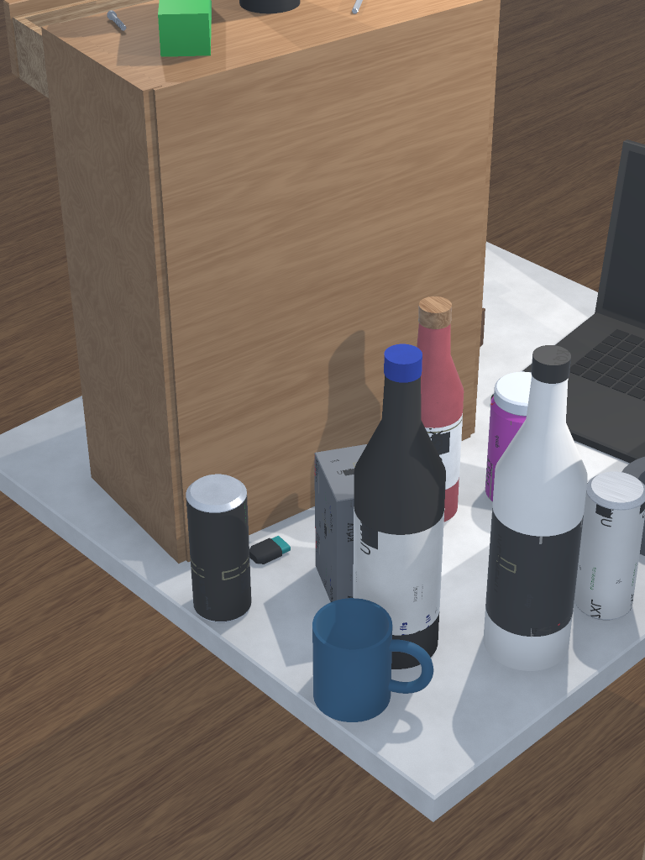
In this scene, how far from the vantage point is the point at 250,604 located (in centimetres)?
145.2

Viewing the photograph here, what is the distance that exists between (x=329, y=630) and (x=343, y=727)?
8.2cm

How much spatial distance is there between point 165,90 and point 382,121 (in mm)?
230

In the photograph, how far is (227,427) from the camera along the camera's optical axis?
1.458 meters

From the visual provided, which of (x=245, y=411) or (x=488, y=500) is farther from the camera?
(x=488, y=500)

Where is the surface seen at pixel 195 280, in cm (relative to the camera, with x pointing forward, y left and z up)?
(135.4, 10.8, 12.7)

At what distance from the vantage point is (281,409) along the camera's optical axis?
149.0 cm

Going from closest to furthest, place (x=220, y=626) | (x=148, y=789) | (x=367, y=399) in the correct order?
1. (x=220, y=626)
2. (x=367, y=399)
3. (x=148, y=789)

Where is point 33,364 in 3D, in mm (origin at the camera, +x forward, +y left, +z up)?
(3327, 604, 138)

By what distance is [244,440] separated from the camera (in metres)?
1.480

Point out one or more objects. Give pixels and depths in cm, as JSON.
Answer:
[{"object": "bottle", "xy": [401, 511], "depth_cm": 129.0}, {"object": "plug", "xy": [269, 550], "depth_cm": 150.7}]

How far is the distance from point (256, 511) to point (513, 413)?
0.863 ft

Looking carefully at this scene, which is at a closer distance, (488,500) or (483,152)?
(483,152)

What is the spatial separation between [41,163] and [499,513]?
3033mm

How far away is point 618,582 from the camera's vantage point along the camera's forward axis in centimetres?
141.1

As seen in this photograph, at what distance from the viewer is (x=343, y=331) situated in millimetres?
1489

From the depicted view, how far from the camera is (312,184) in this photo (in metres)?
1.381

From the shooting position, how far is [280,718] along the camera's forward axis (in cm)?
248.0
